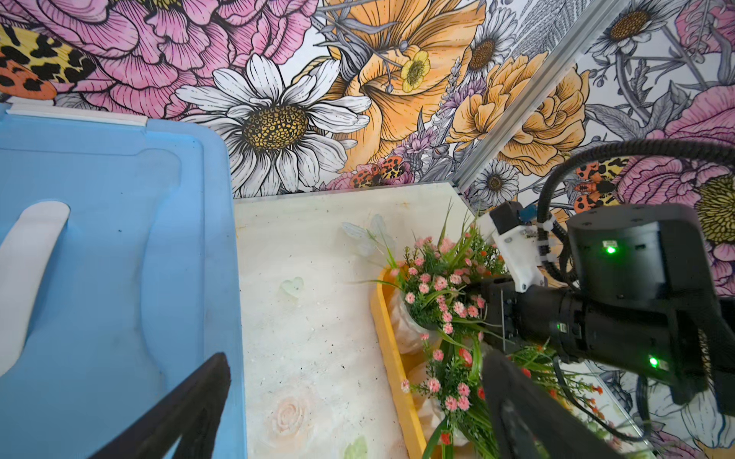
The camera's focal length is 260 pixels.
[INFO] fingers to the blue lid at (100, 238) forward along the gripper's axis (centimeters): 10.2
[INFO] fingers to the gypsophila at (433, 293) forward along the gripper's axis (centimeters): 17.8
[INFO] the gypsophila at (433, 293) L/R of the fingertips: right
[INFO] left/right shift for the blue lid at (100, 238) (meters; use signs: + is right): -0.191
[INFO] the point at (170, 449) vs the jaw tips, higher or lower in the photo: lower
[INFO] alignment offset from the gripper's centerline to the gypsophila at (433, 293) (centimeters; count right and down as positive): (8.9, 12.4)
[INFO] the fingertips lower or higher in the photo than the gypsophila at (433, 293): lower
